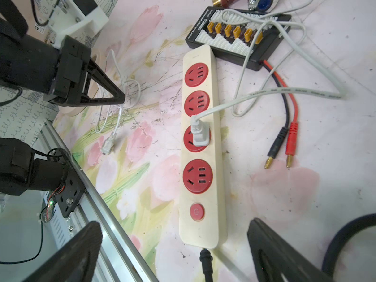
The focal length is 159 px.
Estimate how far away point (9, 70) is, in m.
0.169
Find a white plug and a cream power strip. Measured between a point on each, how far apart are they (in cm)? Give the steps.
White plug: at (200, 133), depth: about 18.0 cm
Cream power strip: at (215, 156), depth: about 18.3 cm
Difference across the image: about 3.0 cm
Depth difference = 18.3 - 18.0 = 0.3 cm
Distance = sqrt(difference across the image^2 + depth difference^2) = sqrt(3.0^2 + 0.3^2) = 3.0 cm
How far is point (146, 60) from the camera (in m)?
0.364
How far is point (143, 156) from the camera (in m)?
0.281
